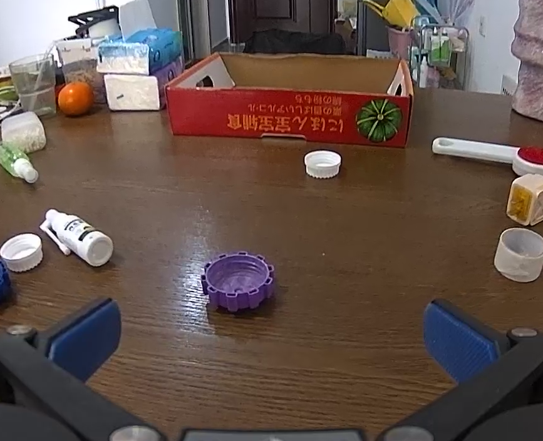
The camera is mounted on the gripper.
What distance separates the spot at (308,344) from the camera? A rough figure will do.
Answer: around 12 inches
At what distance from the camera does the spot at (260,81) appear? A rough figure will do.
Answer: around 31 inches
How much extra depth does the spot at (14,52) have over the spot at (376,329)? A rough figure will do.
Answer: around 104 inches
Of the spot at (433,17) and the spot at (245,14), which lies nearer to the camera?
Answer: the spot at (433,17)
how far between the spot at (308,344) and the spot at (433,17)
A rough figure will do.
Answer: around 93 inches
Is the gap between the camera and the spot at (9,87) smaller than 14 inches? Return a boolean.
Answer: false
